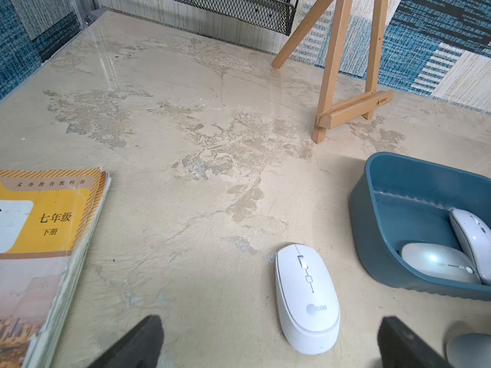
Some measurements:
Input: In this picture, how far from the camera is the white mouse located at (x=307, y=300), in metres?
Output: Approximately 0.209 m.
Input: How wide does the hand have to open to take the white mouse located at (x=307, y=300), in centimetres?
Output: Maybe 5.7 cm.
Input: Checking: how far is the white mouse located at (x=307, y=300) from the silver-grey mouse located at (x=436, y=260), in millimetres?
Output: About 179 mm apart.
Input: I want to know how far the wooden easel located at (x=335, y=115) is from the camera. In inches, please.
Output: Its depth is about 13.1 in.
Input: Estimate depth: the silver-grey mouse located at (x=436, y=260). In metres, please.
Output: It's roughly 0.274 m from the lens.
